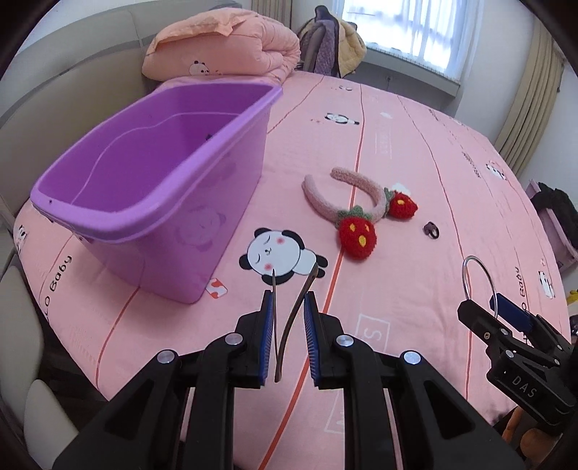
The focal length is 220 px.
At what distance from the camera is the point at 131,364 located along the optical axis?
0.634 ft

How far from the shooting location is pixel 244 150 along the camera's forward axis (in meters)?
0.26

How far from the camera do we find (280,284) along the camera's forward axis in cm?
28.9

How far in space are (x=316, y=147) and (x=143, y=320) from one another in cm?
51.8

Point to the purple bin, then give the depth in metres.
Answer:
(144, 202), 0.111 metres

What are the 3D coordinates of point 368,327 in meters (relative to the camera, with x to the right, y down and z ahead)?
(0.101, 0.109, 0.258)

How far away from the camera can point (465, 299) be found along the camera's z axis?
0.924 feet

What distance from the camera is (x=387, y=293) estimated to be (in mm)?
288

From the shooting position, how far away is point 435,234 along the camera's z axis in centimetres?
37.0

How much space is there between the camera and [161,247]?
0.15 metres

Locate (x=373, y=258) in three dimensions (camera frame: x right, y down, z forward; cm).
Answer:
(12.8, 2.5, 32.3)

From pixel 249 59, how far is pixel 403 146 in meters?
0.66

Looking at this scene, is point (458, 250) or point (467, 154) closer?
point (458, 250)

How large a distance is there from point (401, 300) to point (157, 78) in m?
1.23

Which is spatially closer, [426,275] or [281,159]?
[426,275]

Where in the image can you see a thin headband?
[290,320]

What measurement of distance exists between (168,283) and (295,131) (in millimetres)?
530

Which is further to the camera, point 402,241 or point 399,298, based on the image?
point 402,241

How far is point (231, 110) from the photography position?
35.9 centimetres
